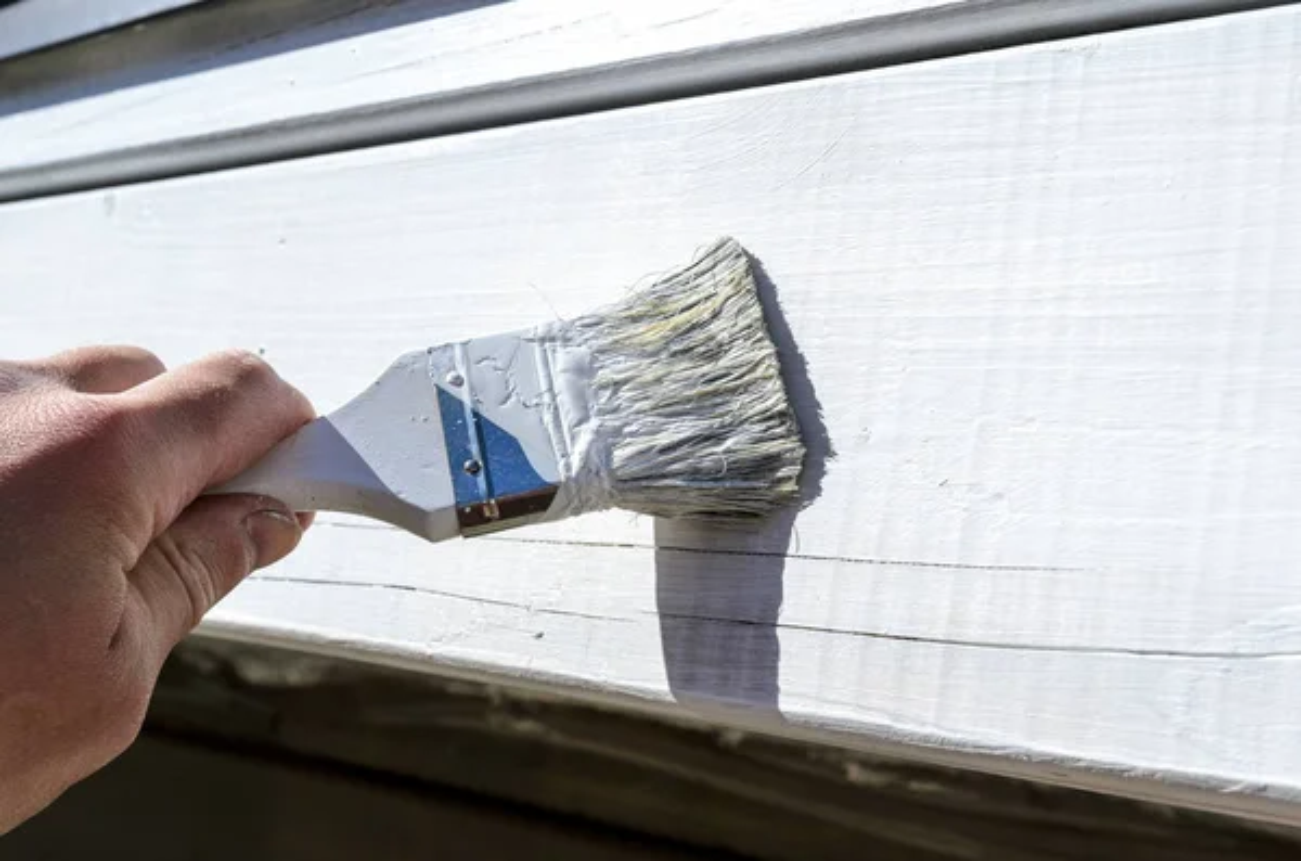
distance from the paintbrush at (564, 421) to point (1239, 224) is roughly 17.5 centimetres
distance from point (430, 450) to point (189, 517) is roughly 6.5 centimetres
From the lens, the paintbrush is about 56.7 centimetres away.
